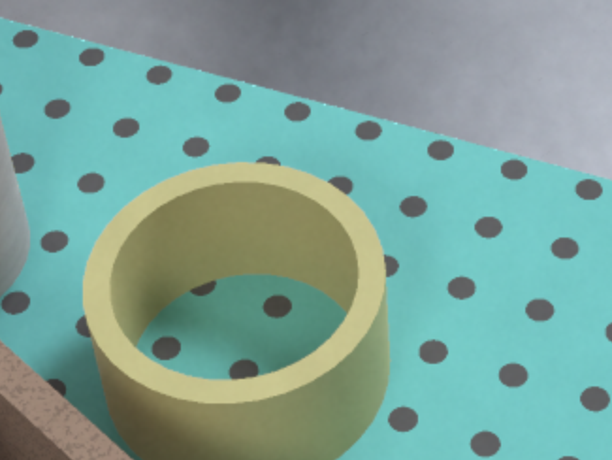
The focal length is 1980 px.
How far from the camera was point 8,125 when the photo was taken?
0.72 metres

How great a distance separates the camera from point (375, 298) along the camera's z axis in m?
0.60

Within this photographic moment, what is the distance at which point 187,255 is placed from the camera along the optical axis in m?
0.66

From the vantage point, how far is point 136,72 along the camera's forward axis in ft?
2.41

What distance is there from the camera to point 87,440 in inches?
21.47

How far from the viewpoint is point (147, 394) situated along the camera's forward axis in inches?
23.28

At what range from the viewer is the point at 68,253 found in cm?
68.3
